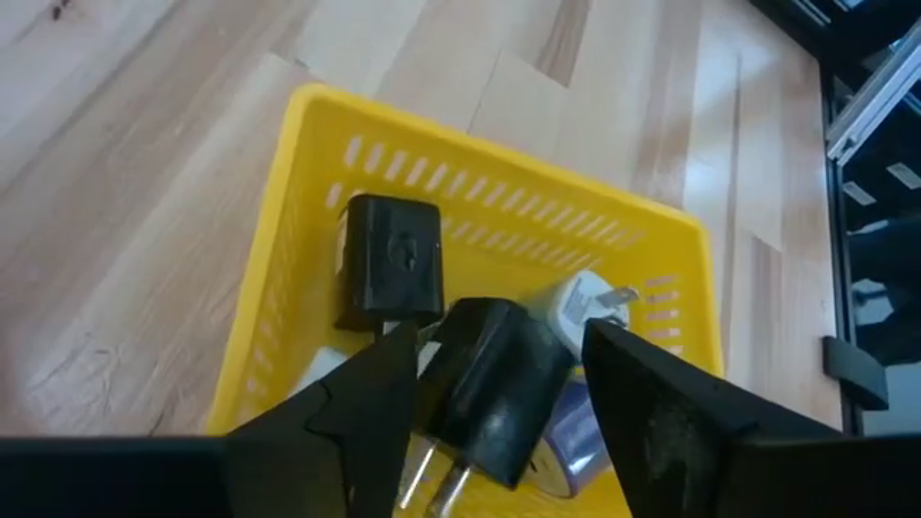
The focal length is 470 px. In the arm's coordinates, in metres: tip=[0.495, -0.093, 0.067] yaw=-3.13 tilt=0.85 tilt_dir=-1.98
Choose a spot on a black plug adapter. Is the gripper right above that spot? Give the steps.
Black plug adapter: pixel (494, 387)
Where the gripper would land: (463, 363)
Gap right in the picture ≈ 0.009 m
Gap up in the picture ≈ -0.006 m
Picture right, in the arm's axes = (cos(yaw), sin(yaw)) = (cos(-3.13), sin(-3.13)) = (-1.000, -0.012)
Picture up, in the arm's axes = (-sin(yaw), cos(yaw)) = (0.012, -1.000)
Move = gap right × picture right + gap up × picture up = 0.009 × (-1.000, -0.012) + (-0.006) × (0.012, -1.000) = (-0.009, 0.006) m
Goal = tip + move = (0.495, -0.093) + (-0.009, 0.006) = (0.486, -0.087) m
Length of the move = √((-0.009)² + 0.006²) = 0.011 m
Lined up (within 0.02 m)? 0.011 < 0.02, so yes
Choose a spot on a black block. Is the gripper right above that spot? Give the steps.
Black block: pixel (395, 259)
Where the gripper would land: (463, 363)
Gap right in the picture ≈ -0.017 m
Gap up in the picture ≈ 0.034 m
Picture right, in the arm's axes = (cos(yaw), sin(yaw)) = (cos(-3.13), sin(-3.13)) = (-1.000, -0.012)
Picture up, in the arm's axes = (-sin(yaw), cos(yaw)) = (0.012, -1.000)
Move = gap right × picture right + gap up × picture up = -0.017 × (-1.000, -0.012) + 0.034 × (0.012, -1.000) = (0.017, -0.034) m
Goal = tip + move = (0.495, -0.093) + (0.017, -0.034) = (0.512, -0.127) m
Length of the move = √(0.017² + (-0.034)²) = 0.038 m
Lined up (within 0.02 m)? 0.038 ≥ 0.02, so no
